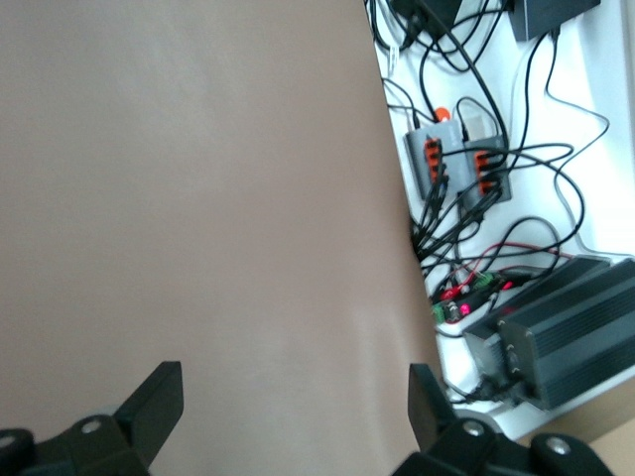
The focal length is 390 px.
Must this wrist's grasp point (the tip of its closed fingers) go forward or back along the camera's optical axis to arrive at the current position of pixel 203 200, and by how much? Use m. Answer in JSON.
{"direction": "forward", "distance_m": 0.296}

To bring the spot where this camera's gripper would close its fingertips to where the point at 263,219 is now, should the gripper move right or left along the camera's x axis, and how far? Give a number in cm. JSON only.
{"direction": "left", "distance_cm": 6.3}

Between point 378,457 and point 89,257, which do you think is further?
point 378,457

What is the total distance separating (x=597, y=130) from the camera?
631 millimetres

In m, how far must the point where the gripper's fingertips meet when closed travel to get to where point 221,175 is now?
0.348

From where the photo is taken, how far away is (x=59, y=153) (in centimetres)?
41.6

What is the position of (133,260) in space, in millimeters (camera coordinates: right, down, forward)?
(-218, 21, 445)

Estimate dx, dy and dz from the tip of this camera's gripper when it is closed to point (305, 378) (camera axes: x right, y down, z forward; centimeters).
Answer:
(-1.1, 12.6, 36.7)

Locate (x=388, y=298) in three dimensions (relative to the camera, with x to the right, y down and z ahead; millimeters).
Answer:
(96, 80, 543)

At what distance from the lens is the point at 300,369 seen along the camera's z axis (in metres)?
0.528

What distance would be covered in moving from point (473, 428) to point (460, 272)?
0.524 metres

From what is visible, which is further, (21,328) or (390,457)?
(390,457)

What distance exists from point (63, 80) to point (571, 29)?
28.62 inches

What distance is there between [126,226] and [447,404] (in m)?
0.420

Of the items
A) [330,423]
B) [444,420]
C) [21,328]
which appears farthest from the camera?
[330,423]

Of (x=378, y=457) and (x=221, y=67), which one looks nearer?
(x=221, y=67)

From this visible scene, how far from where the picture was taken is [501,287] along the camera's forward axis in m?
0.595

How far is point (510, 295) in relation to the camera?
0.601 m

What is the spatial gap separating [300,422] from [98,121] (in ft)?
1.496

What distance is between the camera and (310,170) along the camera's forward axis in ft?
1.638

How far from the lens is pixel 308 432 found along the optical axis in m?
0.536

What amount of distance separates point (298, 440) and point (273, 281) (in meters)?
0.229

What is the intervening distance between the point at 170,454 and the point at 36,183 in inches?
14.14

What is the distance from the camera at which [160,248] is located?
45.3cm

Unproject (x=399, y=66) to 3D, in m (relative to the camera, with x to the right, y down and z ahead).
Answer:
(0.115, -0.257, 0.560)

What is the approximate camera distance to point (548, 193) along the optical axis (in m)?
0.623

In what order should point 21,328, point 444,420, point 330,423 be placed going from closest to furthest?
point 444,420 → point 21,328 → point 330,423
